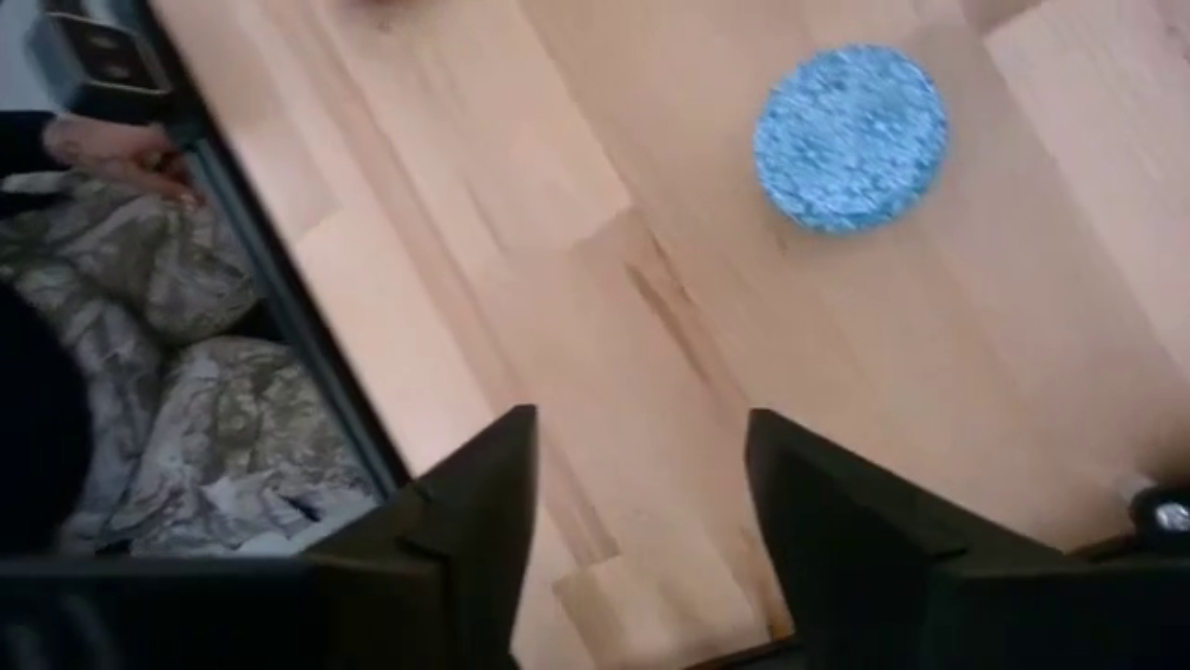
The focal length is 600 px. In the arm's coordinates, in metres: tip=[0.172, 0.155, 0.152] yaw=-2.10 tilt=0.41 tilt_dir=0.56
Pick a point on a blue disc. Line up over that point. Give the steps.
Blue disc: at (848, 140)
Spot straight below the gripper: (754, 317)
Error right in the image ~ 0.032 m
Error up in the image ~ 0.066 m
Image right, in the arm's axes = (cos(yaw), sin(yaw)) = (cos(-2.10), sin(-2.10)) = (-0.505, -0.863)
Image up, in the arm's axes = (-sin(yaw), cos(yaw)) = (0.863, -0.505)
Move = error right * image right + error up * image up = 0.032 * (-0.505, -0.863) + 0.066 * (0.863, -0.505) = (0.041, -0.061) m
Goal = tip + move = (0.172, 0.155) + (0.041, -0.061) = (0.213, 0.094) m
Length of the move = sqrt(0.041**2 + (-0.061)**2) = 0.073 m
Lined up to begin with (within 0.02 m)? 0.073 >= 0.02, so no
